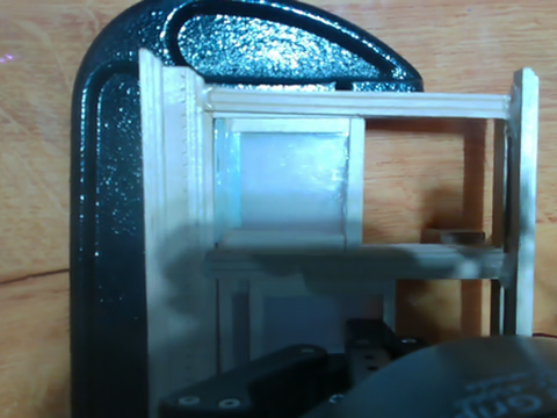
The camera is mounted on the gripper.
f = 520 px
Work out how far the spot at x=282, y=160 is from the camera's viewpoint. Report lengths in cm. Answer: 21 cm
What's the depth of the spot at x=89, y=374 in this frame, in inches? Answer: 8 in
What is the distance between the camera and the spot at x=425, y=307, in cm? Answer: 24 cm
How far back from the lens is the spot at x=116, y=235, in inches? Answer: 8 in
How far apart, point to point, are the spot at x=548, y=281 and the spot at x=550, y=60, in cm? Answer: 10 cm
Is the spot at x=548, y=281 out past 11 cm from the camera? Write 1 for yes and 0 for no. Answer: 1
